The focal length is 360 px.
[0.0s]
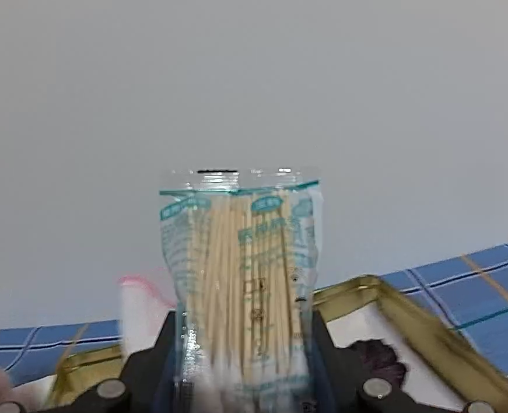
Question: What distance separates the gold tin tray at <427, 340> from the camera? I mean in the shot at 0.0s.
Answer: 236 mm

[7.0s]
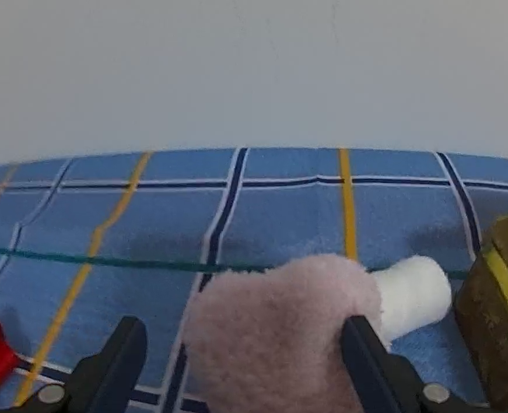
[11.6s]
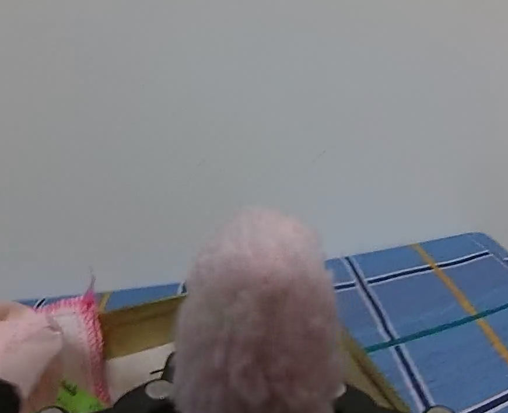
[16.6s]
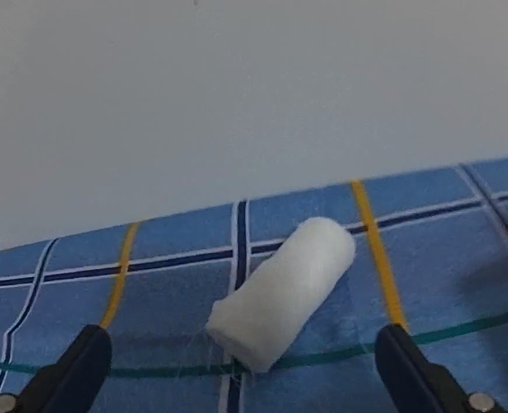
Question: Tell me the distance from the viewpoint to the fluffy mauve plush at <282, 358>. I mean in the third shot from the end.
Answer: 114 mm

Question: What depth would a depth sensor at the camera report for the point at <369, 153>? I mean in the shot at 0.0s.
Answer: 350 mm

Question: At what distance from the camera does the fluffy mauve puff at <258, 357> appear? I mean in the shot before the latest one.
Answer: 62 mm

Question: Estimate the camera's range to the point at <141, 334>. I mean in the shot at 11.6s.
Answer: 237 mm

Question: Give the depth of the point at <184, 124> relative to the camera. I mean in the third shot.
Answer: 276 mm

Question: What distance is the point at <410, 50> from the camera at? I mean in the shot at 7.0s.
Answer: 224 mm

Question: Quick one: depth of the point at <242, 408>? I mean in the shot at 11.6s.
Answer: 59 mm

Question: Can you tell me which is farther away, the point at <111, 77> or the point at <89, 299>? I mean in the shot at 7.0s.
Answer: the point at <111, 77>

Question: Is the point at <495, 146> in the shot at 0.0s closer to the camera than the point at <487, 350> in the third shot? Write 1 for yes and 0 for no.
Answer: 0

